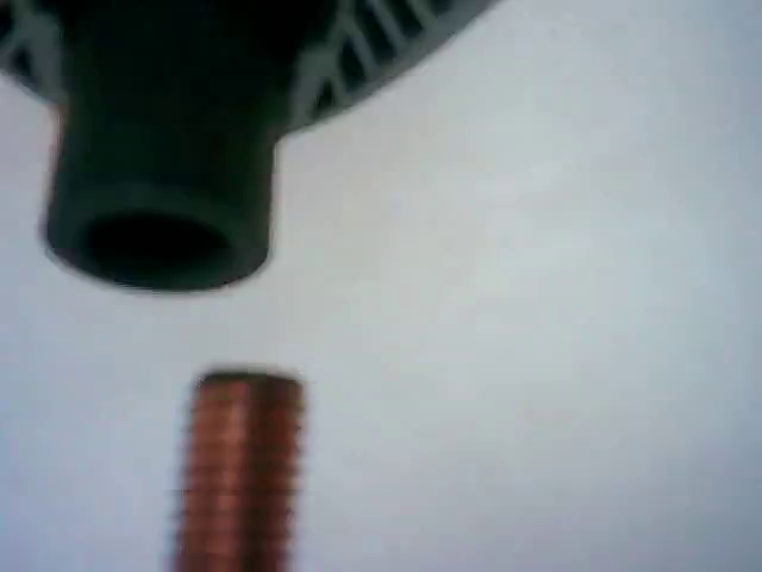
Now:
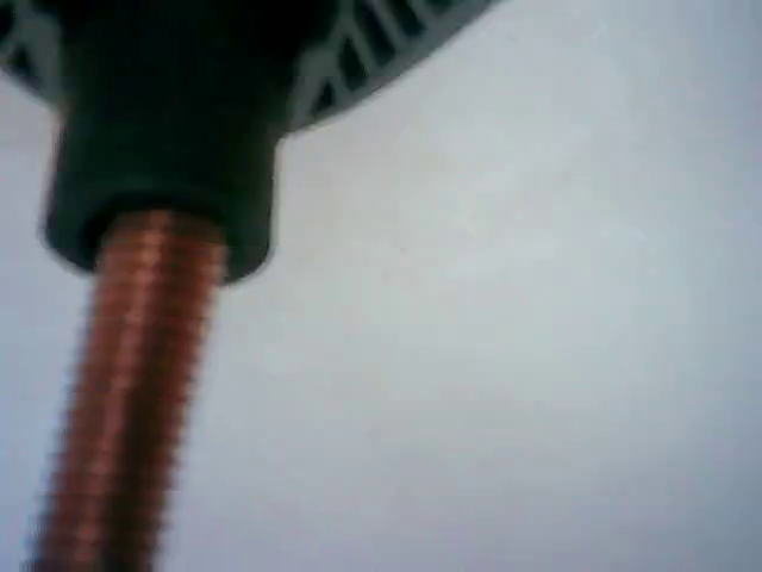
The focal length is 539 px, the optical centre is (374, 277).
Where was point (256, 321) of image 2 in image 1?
[237, 323]
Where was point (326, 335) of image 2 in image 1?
[308, 335]
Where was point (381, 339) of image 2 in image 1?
[363, 337]
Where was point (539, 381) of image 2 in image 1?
[521, 375]
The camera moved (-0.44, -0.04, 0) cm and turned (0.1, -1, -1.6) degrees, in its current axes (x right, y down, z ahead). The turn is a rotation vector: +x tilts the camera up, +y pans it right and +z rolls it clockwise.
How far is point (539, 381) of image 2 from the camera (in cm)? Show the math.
Same point in image 1: (521, 375)
Lens distortion: small
Without the rotation = (521, 375) rotated by (-0.1, 1, 1.6) degrees = (528, 381)
Parallax in x = 528 − 539 = -11 px
Pixels from centre = 528 − 374 = 154 px
Depth = (focal length × move right − pixels from centre × move ahead) / parallax = (539 × (-0.44) − 154 × 0) / (-11) = (-237.16 − 0) / (-11) = -237.16 / (-11) = 21.6 cm
